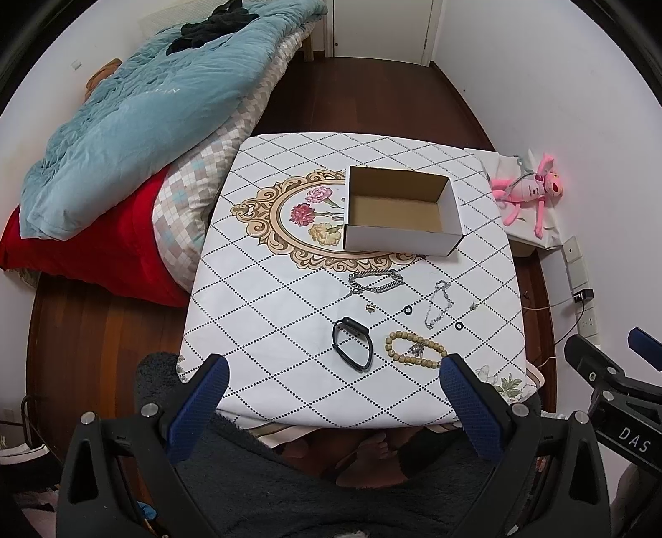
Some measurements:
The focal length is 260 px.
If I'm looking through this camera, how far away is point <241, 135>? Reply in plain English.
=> It's about 56.1 centimeters away.
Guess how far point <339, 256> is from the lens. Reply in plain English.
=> The depth is 39.8 centimeters.
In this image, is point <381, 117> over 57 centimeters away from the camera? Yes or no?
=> Yes
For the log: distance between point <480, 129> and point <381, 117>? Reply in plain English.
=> 59.7 centimeters or so.
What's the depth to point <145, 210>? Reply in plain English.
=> That's 39.2 centimeters.
